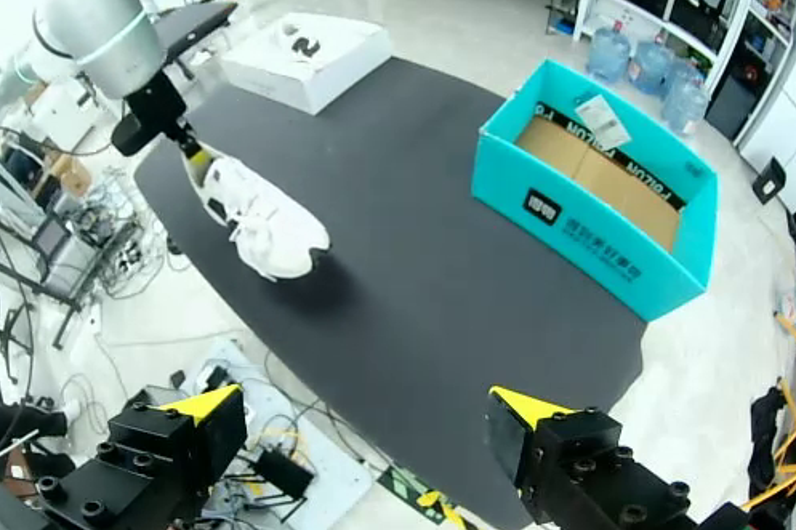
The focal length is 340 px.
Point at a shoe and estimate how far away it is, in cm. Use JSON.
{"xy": [277, 236], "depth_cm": 42.7}
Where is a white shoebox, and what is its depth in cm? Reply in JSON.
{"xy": [295, 76], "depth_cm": 63.0}
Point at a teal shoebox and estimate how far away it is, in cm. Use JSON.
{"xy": [627, 208], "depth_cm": 50.2}
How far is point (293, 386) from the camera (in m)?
1.212
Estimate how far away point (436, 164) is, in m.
0.602
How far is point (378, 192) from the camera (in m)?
0.594
